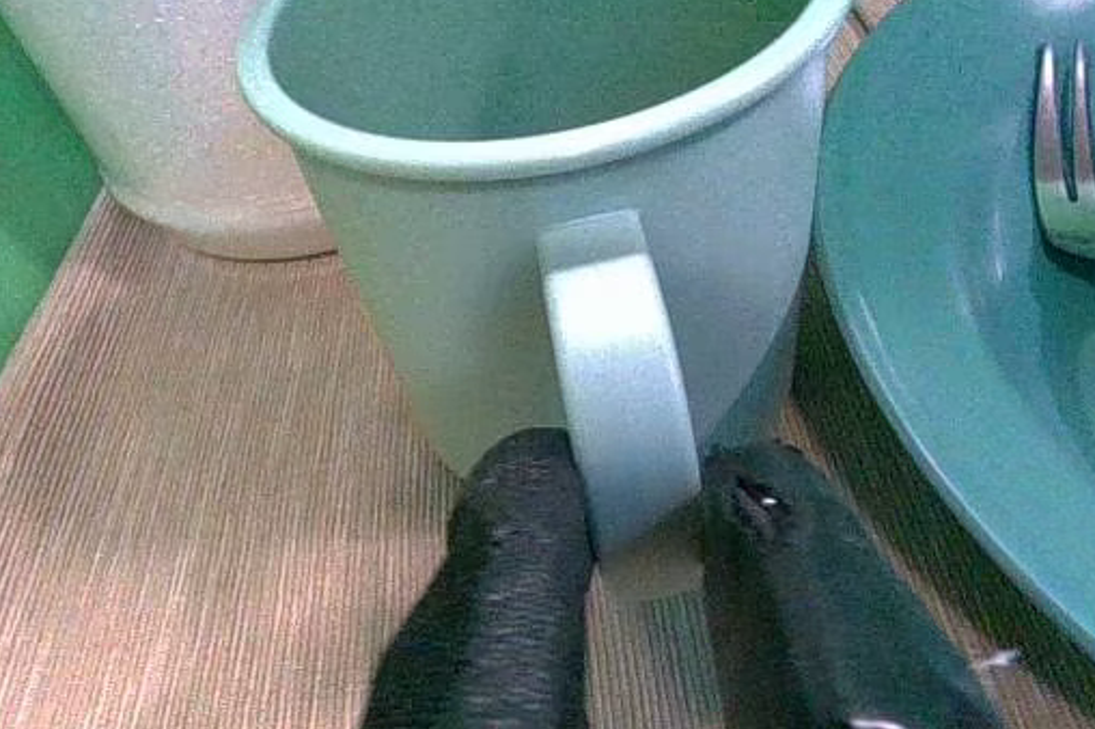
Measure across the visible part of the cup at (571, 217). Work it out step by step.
True size ≈ 7.0 cm
Edge pixels: (304, 173), (804, 256)
Size in pixels = sqrt((804 - 304)^2 + (256 - 173)^2) = 507 px
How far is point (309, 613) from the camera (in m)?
0.157
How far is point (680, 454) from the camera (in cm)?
8.6
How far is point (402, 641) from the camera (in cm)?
6.6
